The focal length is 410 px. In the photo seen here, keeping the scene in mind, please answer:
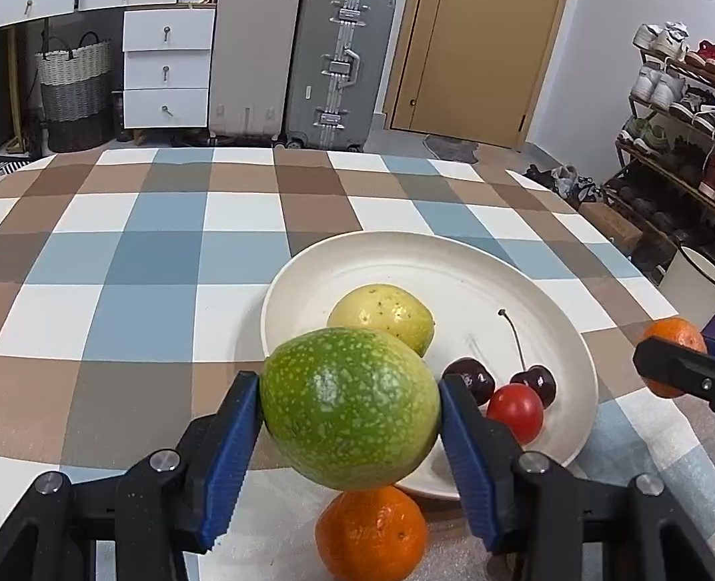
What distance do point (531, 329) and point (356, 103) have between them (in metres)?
1.423

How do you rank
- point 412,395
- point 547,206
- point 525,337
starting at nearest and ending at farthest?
point 412,395 < point 525,337 < point 547,206

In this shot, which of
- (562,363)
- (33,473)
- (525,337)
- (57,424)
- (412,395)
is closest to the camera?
(412,395)

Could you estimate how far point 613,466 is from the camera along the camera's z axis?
0.193 metres

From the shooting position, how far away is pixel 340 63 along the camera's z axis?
135.1cm

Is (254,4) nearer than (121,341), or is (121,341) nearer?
(121,341)

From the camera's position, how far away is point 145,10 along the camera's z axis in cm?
106.4

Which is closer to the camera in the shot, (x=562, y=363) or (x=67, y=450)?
(x=67, y=450)

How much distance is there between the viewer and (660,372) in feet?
0.475

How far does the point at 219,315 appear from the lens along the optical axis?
23.6 centimetres

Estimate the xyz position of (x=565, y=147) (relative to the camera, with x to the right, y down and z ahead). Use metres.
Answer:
(1.198, -0.810, 2.039)

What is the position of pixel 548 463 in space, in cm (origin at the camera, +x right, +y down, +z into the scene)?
(4.2, 3.8, 7.8)

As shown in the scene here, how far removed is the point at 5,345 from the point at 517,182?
580 millimetres

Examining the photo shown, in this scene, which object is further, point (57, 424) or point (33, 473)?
point (57, 424)

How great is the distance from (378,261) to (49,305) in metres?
0.226

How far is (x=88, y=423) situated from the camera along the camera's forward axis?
0.527ft

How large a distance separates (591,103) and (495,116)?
1.960ft

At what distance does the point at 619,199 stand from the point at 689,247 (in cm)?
39.7

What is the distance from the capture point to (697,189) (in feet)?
3.461

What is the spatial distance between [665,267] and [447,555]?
155.8 cm

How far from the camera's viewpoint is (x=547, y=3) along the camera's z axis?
171.8 cm

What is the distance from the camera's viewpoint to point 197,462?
0.080 m

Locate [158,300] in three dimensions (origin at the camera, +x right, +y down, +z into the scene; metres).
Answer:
(-0.124, 0.007, 0.235)
